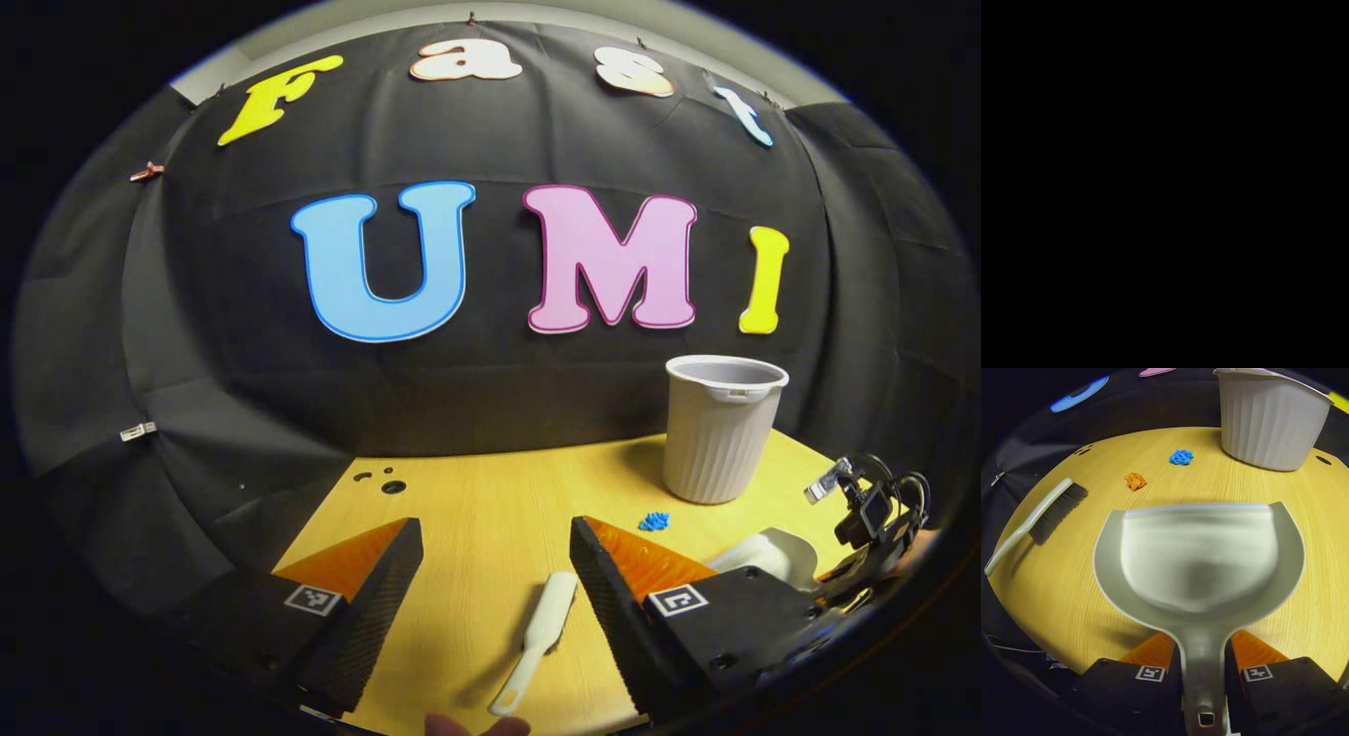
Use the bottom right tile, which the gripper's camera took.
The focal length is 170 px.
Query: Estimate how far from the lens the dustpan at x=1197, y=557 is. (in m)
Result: I'd estimate 0.168 metres.
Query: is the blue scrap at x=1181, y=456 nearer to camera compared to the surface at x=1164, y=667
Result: No
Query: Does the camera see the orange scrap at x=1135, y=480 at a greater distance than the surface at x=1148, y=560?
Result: Yes
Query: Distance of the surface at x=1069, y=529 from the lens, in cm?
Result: The depth is 24.7 centimetres.
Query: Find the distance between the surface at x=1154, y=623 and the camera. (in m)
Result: 0.125 metres or so.
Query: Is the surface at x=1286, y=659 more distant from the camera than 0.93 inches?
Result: Yes
